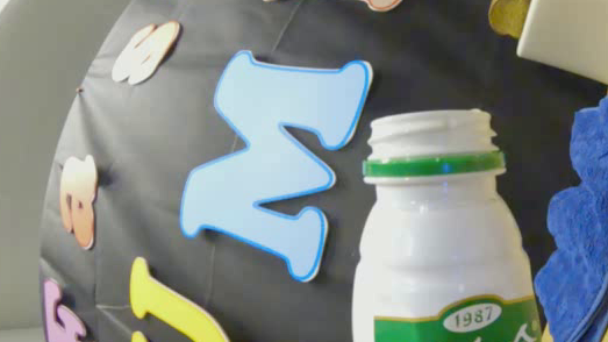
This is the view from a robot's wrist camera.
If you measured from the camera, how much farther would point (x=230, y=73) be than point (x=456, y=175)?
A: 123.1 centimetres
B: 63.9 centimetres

B

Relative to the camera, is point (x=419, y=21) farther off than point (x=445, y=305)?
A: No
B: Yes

B

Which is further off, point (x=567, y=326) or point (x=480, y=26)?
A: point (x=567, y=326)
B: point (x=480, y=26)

B

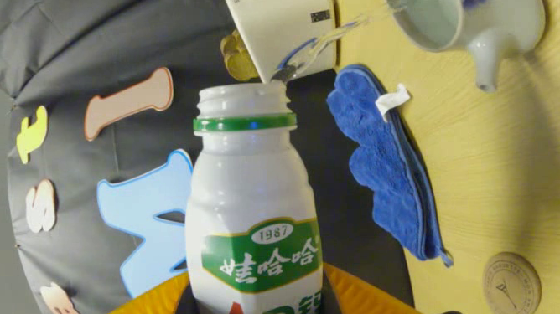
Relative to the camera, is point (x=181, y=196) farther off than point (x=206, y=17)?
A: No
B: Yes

A

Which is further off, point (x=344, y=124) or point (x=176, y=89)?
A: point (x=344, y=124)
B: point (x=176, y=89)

B

